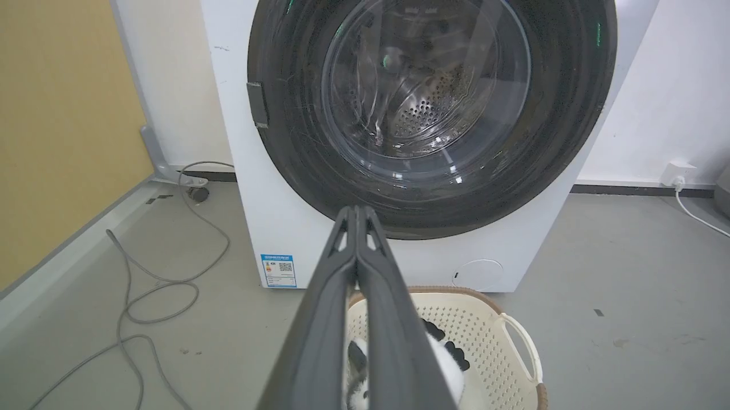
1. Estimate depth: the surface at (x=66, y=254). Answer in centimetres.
71.6
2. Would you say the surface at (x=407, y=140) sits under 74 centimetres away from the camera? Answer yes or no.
yes
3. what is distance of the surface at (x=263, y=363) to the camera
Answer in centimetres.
55.5
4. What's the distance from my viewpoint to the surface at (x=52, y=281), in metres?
0.682
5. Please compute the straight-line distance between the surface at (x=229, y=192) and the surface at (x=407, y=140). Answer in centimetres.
81.5
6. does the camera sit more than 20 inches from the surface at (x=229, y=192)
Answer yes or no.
yes
